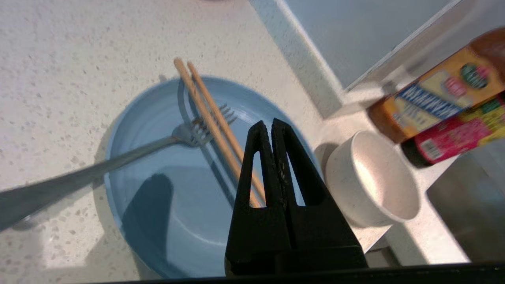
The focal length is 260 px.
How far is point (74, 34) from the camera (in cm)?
26.5
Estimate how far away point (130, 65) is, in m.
0.280
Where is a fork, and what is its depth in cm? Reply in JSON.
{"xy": [25, 199], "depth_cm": 17.8}
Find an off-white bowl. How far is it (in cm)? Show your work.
Pixel: (356, 187)
Opposite edges: (345, 142), (394, 222)
Span in the image = sqrt((394 - 345)^2 + (222 - 142)^2) = 94 px
Actual span ≈ 10.3 cm
Distance from the camera = focal length * actual span / span in the image = 260 * 10.3 / 94 = 28.5 cm
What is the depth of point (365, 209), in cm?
28.5
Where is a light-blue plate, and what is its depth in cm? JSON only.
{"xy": [171, 191], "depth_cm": 22.8}
